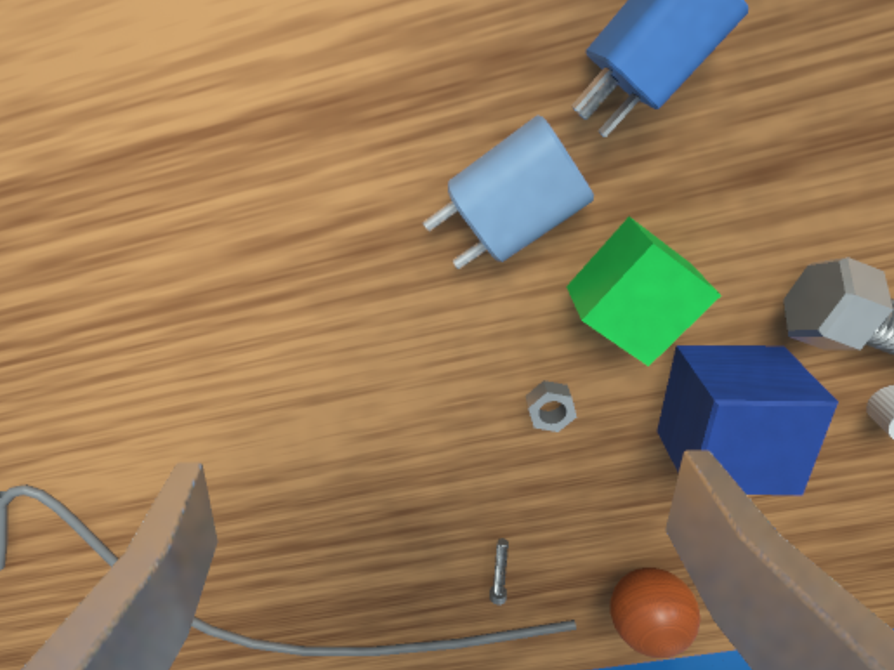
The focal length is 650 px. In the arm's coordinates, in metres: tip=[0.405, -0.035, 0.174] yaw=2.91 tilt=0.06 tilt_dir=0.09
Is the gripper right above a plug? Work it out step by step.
Plug: at (516, 193)
Spot straight below the gripper: (435, 253)
Error right in the picture: about 0.028 m
Error up in the picture: about 0.031 m
Picture right, in the arm's axes = (cos(yaw), sin(yaw)) = (cos(2.91), sin(2.91)) = (-0.973, 0.230)
Picture up, in the arm's axes = (-sin(yaw), cos(yaw)) = (-0.230, -0.973)
Move = error right * picture right + error up * picture up = 0.028 * (-0.973, 0.230) + 0.031 * (-0.230, -0.973) = (-0.034, -0.024) m
Goal = tip + move = (0.405, -0.035) + (-0.034, -0.024) = (0.371, -0.059) m
Length of the move = sqrt((-0.034)^2 + (-0.024)^2) = 0.042 m
Lined up (within 0.02 m)? 0.042 >= 0.02, so no
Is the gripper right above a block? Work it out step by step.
Block: at (639, 292)
Spot straight below the gripper: (435, 253)
Error right in the picture: about 0.074 m
Error up in the picture: about -0.003 m
Picture right, in the arm's axes = (cos(yaw), sin(yaw)) = (cos(2.91), sin(2.91)) = (-0.973, 0.230)
Picture up, in the arm's axes = (-sin(yaw), cos(yaw)) = (-0.230, -0.973)
Move = error right * picture right + error up * picture up = 0.074 * (-0.973, 0.230) + (-0.003) * (-0.230, -0.973) = (-0.071, 0.020) m
Goal = tip + move = (0.405, -0.035) + (-0.071, 0.020) = (0.334, -0.015) m
Length of the move = sqrt((-0.071)^2 + 0.020^2) = 0.074 m
Lined up (within 0.02 m)? 0.074 >= 0.02, so no
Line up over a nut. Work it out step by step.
Nut: at (556, 415)
Spot straight below the gripper: (435, 253)
Error right in the picture: about 0.056 m
Error up in the picture: about -0.075 m
Picture right, in the arm's axes = (cos(yaw), sin(yaw)) = (cos(2.91), sin(2.91)) = (-0.973, 0.230)
Picture up, in the arm's axes = (-sin(yaw), cos(yaw)) = (-0.230, -0.973)
Move = error right * picture right + error up * picture up = 0.056 * (-0.973, 0.230) + (-0.075) * (-0.230, -0.973) = (-0.037, 0.086) m
Goal = tip + move = (0.405, -0.035) + (-0.037, 0.086) = (0.368, 0.051) m
Length of the move = sqrt((-0.037)^2 + 0.086^2) = 0.094 m
Lined up before moving (within 0.02 m)? 0.094 >= 0.02, so no
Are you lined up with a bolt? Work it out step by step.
Bolt: at (865, 313)
Spot straight below the gripper: (435, 253)
Error right in the picture: about 0.157 m
Error up in the picture: about -0.011 m
Picture right, in the arm's axes = (cos(yaw), sin(yaw)) = (cos(2.91), sin(2.91)) = (-0.973, 0.230)
Picture up, in the arm's axes = (-sin(yaw), cos(yaw)) = (-0.230, -0.973)
Move = error right * picture right + error up * picture up = 0.157 * (-0.973, 0.230) + (-0.011) * (-0.230, -0.973) = (-0.150, 0.047) m
Goal = tip + move = (0.405, -0.035) + (-0.150, 0.047) = (0.255, 0.012) m
Length of the move = sqrt((-0.150)^2 + 0.047^2) = 0.157 m
Lined up (within 0.02 m)? 0.157 >= 0.02, so no
